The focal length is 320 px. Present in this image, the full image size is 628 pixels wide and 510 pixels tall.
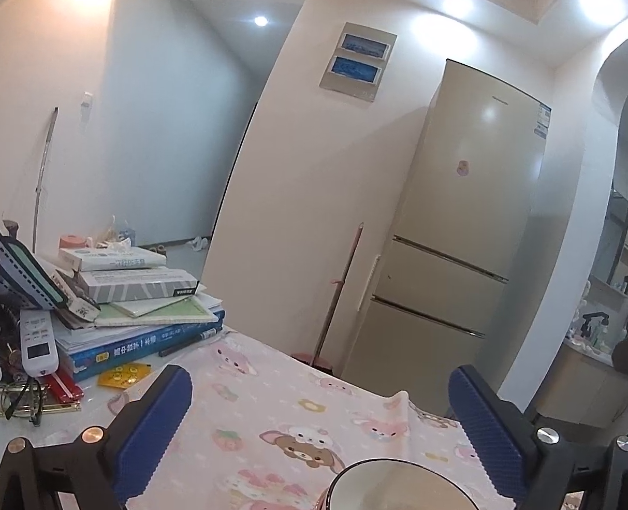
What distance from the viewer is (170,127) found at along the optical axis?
2.658 m

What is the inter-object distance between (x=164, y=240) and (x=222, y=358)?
3226mm

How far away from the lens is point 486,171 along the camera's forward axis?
1.093 meters

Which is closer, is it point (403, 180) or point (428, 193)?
point (428, 193)

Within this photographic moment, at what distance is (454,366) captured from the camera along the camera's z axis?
3.853 feet

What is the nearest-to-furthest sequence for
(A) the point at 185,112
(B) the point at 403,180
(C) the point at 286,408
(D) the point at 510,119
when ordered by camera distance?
(C) the point at 286,408
(D) the point at 510,119
(B) the point at 403,180
(A) the point at 185,112

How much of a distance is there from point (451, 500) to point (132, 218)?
3.078 metres

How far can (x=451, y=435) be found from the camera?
1.259ft

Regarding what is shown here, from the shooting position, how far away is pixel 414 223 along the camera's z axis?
116.0 cm

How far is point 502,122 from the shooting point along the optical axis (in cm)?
105.8

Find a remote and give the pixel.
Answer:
(39, 346)

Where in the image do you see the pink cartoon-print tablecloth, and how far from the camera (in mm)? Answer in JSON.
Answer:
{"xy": [269, 393], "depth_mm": 376}

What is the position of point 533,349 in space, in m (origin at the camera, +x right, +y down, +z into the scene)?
(1.028, 0.427, 1.181)

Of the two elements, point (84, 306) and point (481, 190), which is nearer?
point (84, 306)

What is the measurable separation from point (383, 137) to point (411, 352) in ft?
3.646

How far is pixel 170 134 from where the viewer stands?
105.71 inches

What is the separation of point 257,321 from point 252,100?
3267mm

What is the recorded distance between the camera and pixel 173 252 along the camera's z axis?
132.14 inches

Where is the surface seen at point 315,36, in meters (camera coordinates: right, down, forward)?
(0.003, -1.343, 1.617)
